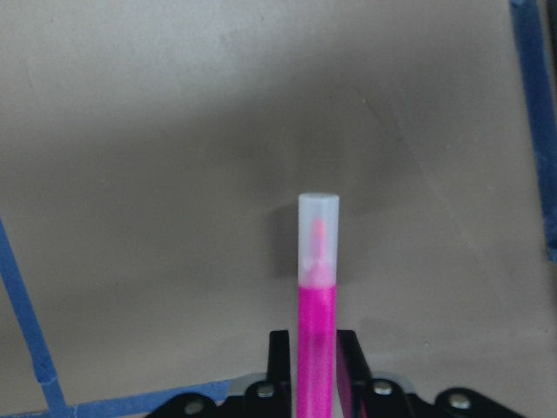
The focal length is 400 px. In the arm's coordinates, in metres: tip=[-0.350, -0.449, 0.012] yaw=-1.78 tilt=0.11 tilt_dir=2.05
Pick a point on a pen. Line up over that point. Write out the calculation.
Pen: at (318, 296)
Going straight down, the gripper lands at: (312, 349)
Gap right in the picture ≈ 0.002 m
Gap up in the picture ≈ 0.023 m
Picture right, in the arm's axes = (cos(yaw), sin(yaw)) = (cos(-1.78), sin(-1.78)) = (-0.208, -0.978)
Picture up, in the arm's axes = (-sin(yaw), cos(yaw)) = (0.978, -0.208)
Move = gap right * picture right + gap up * picture up = 0.002 * (-0.208, -0.978) + 0.023 * (0.978, -0.208) = (0.022, -0.007) m
New position = tip + move = (-0.350, -0.449) + (0.022, -0.007) = (-0.328, -0.456) m
Distance to move = sqrt(0.022^2 + (-0.007)^2) = 0.023 m
Lined up before the move (within 0.02 m)? 0.023 >= 0.02, so no
